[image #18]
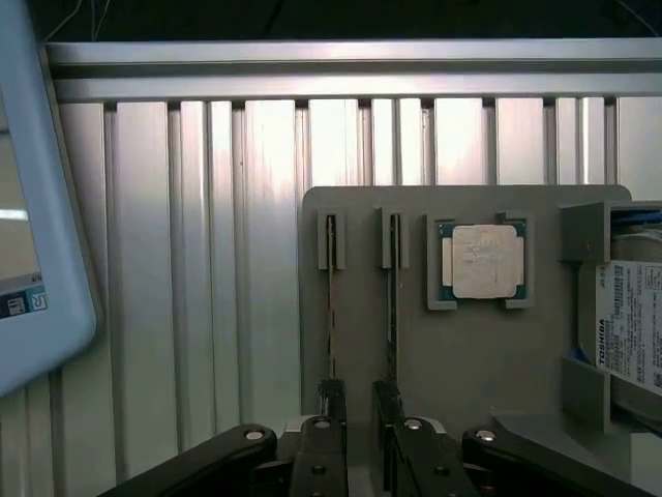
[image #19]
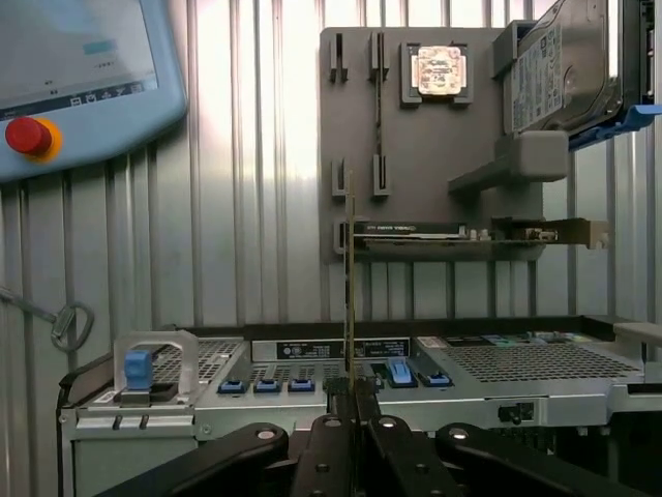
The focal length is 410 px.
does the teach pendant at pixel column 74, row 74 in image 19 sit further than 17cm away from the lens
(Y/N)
Y.
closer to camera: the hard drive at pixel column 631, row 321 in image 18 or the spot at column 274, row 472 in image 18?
The spot at column 274, row 472 in image 18.
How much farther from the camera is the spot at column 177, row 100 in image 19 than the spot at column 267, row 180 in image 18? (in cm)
8.6cm.
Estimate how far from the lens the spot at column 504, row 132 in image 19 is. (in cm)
Around 37.6cm.
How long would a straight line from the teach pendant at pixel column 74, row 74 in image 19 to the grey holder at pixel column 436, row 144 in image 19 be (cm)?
Around 32.1cm.
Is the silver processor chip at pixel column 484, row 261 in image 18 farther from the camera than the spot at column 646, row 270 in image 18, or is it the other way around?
The silver processor chip at pixel column 484, row 261 in image 18.
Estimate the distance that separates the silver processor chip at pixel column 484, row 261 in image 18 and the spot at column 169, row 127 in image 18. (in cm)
Around 21.1cm.
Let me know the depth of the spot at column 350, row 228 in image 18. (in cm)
Around 25.1cm.
